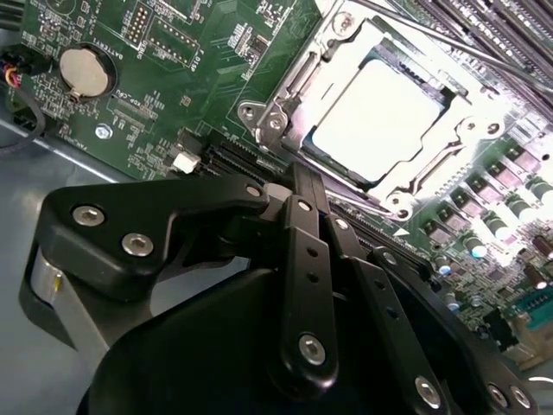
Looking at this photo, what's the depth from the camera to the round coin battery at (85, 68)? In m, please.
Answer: About 0.141 m.
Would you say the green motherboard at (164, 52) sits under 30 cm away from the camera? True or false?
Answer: true
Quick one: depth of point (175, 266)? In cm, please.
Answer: That's 9.7 cm.
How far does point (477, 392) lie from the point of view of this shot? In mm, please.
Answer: Point (477, 392) sits about 79 mm away.
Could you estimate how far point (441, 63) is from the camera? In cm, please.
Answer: The depth is 13.6 cm.
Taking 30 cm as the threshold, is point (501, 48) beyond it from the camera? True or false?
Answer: false
